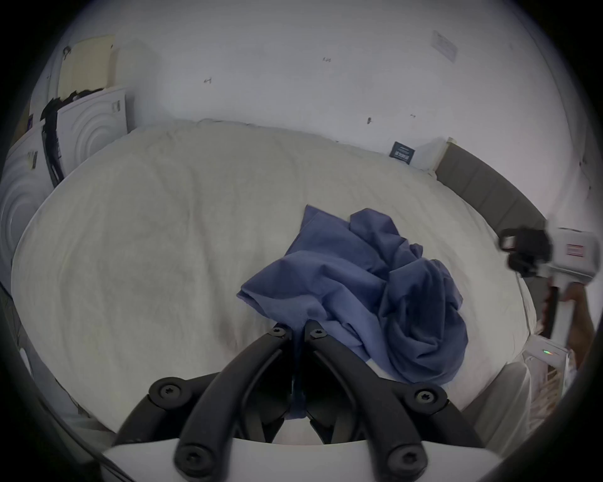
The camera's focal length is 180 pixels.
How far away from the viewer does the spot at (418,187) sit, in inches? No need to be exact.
25

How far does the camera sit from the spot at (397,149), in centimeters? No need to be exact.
97

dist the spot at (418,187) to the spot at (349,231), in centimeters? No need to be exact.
59

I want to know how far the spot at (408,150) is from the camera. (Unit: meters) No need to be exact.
0.97

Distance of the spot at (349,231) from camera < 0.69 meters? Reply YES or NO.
YES

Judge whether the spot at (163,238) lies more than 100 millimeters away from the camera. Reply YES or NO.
YES

